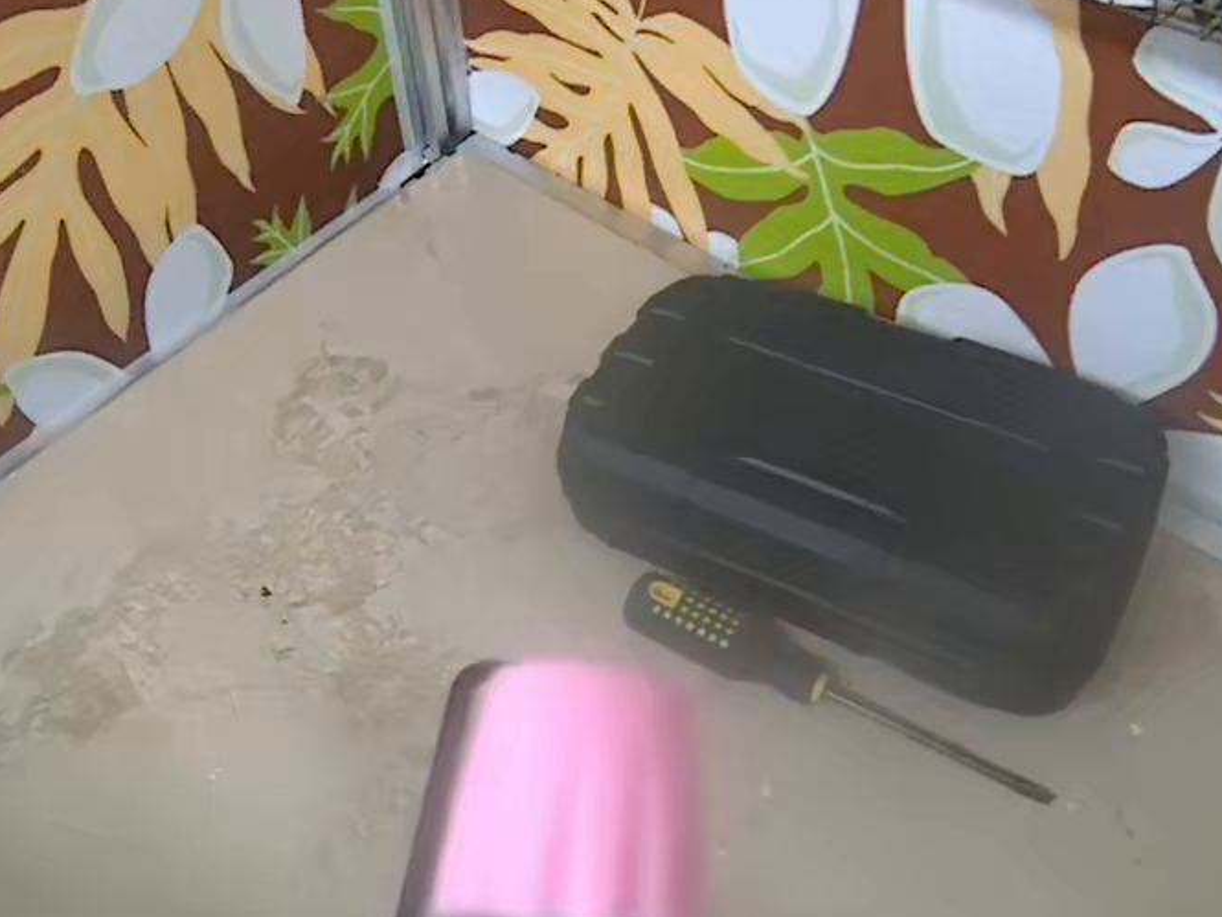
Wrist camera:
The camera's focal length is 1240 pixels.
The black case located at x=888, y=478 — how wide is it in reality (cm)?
Around 14.2 cm
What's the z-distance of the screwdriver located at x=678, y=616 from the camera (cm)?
Around 55.6 cm
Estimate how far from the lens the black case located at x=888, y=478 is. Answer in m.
Around 0.529 m
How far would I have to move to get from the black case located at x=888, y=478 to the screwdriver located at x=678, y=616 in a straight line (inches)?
Around 4.1 in
